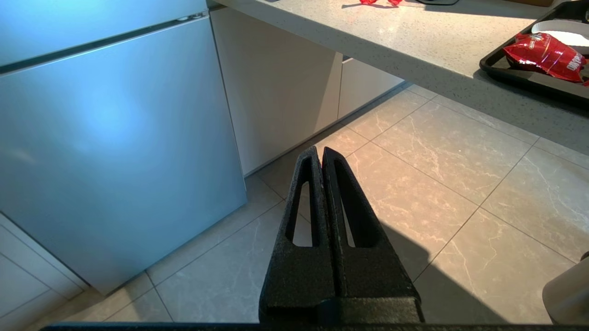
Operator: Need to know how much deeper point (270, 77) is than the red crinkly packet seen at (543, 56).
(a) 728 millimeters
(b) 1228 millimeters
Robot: (a) 728 millimeters
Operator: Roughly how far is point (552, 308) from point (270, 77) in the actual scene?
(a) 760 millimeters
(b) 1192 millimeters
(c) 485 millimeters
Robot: (b) 1192 millimeters
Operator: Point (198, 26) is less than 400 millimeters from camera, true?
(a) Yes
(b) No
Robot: (b) No
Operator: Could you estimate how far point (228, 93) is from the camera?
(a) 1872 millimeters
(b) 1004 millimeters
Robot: (b) 1004 millimeters
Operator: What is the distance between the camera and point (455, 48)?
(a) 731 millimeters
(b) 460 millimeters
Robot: (b) 460 millimeters
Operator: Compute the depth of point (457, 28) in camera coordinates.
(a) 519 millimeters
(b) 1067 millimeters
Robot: (a) 519 millimeters
